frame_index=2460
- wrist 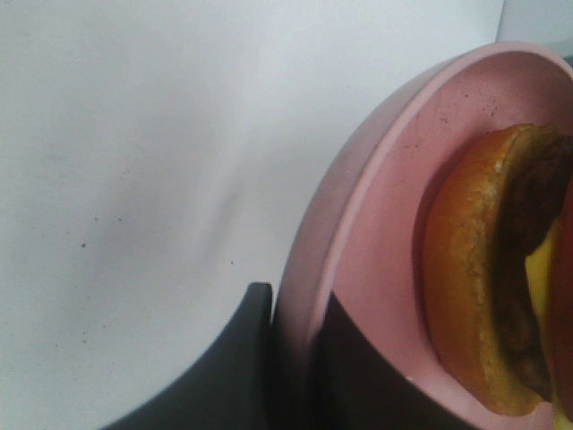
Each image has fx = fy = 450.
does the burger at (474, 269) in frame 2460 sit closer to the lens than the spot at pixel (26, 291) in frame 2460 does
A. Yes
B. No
A. Yes
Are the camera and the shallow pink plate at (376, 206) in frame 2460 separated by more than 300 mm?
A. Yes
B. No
B. No
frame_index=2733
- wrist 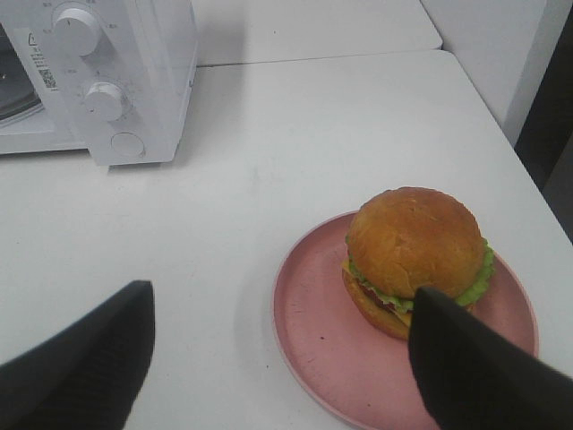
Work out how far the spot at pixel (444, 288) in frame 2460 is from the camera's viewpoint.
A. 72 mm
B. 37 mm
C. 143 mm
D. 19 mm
C. 143 mm
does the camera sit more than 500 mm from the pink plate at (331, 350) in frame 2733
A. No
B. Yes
A. No
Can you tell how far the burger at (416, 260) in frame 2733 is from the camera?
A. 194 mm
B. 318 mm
B. 318 mm
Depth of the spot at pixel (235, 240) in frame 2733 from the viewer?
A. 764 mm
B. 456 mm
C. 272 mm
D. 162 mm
B. 456 mm
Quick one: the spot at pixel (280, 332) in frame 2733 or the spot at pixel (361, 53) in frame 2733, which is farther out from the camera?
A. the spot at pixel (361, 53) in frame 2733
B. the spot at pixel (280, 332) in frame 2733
A. the spot at pixel (361, 53) in frame 2733
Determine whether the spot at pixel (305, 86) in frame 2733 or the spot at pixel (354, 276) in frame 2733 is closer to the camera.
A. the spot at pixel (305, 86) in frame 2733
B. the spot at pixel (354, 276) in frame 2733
B. the spot at pixel (354, 276) in frame 2733
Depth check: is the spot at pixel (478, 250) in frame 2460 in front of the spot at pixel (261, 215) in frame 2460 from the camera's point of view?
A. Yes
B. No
A. Yes
